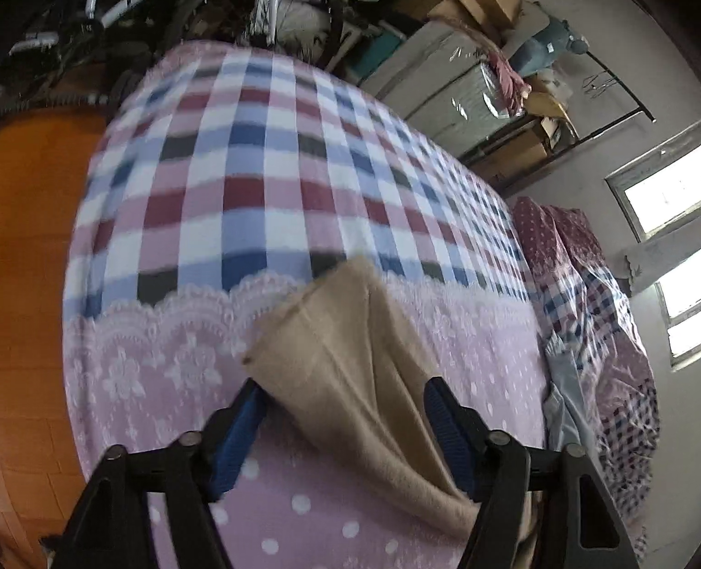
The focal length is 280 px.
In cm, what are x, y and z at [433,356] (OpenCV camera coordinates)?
(5.2, 4.4, 16.7)

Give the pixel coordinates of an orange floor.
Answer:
(23, 266)

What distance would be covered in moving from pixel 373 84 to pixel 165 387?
3.657ft

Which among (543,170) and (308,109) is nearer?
(308,109)

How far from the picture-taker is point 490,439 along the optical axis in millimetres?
68

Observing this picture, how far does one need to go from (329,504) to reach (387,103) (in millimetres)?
1037

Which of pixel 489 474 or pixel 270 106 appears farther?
pixel 270 106

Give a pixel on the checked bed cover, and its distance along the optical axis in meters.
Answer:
[257, 175], 0.151 meters

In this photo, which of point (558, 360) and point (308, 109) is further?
point (558, 360)

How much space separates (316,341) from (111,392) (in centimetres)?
10.4

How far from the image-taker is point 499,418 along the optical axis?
19.1 cm

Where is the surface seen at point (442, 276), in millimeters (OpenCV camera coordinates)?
(74, -8, 219)

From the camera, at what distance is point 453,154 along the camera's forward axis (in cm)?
100.4

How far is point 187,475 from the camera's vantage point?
5.1 centimetres

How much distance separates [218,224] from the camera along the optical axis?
0.435ft

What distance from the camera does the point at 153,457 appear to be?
56mm

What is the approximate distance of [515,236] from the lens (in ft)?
1.942

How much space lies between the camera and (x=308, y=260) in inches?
5.77

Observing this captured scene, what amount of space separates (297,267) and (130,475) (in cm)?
11.8
